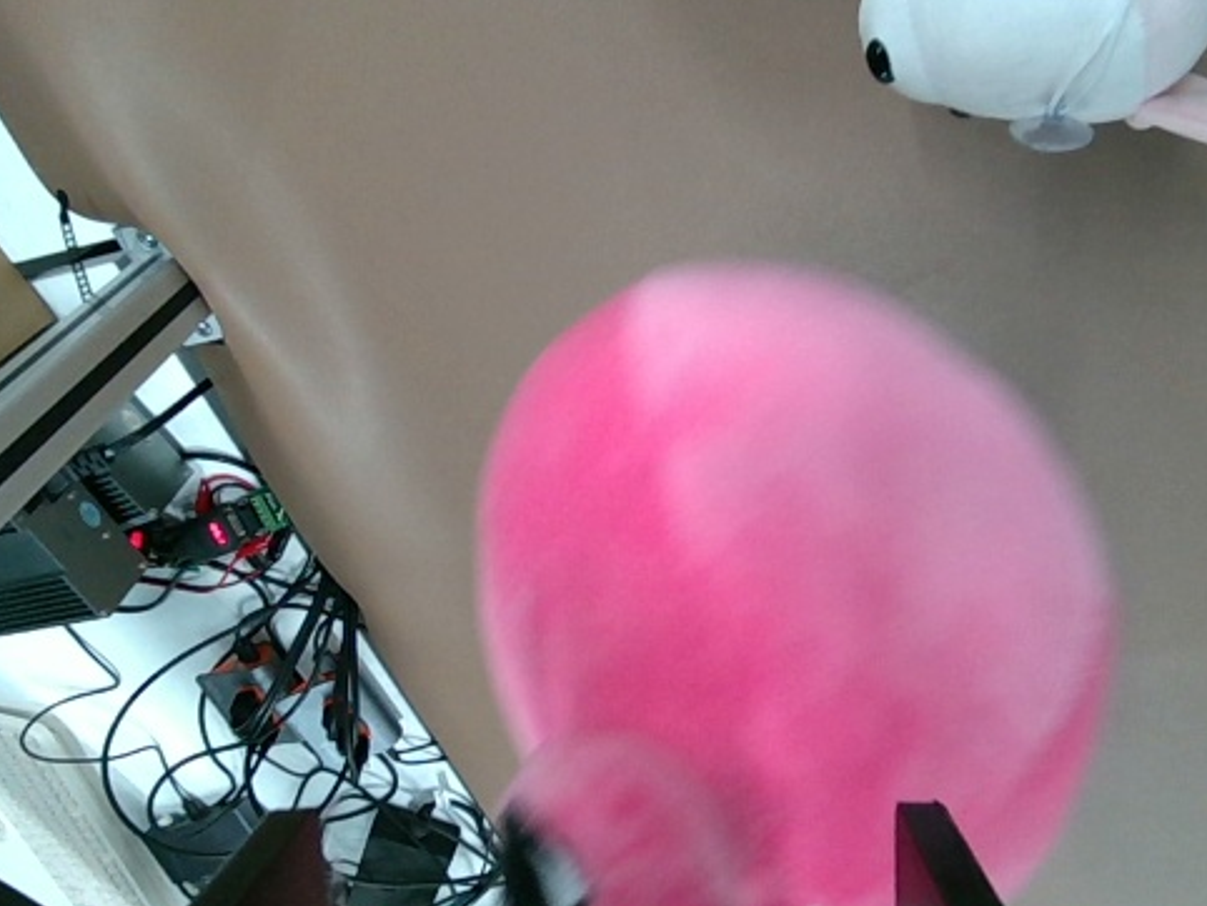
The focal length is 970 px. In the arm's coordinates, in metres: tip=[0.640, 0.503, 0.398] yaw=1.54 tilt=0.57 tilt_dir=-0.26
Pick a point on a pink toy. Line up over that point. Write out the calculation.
Pink toy: pixel (795, 581)
Going straight down, the gripper lands at: (757, 91)
Offset right in the picture ≈ 0.030 m
Offset up in the picture ≈ -0.033 m
Picture right, in the arm's axes = (cos(yaw), sin(yaw)) = (cos(1.54), sin(1.54)) = (0.031, 1.000)
Picture up, in the arm's axes = (-sin(yaw), cos(yaw)) = (-1.000, 0.031)
Move = offset right * picture right + offset up * picture up = 0.030 * (0.031, 1.000) + (-0.033) * (-1.000, 0.031) = (0.034, 0.029) m
Target = tip + move = (0.640, 0.503) + (0.034, 0.029) = (0.674, 0.532) m
Length of the move = sqrt(0.034^2 + 0.029^2) = 0.045 m
Lined up before the move (within 0.02 m)? 0.045 >= 0.02, so no
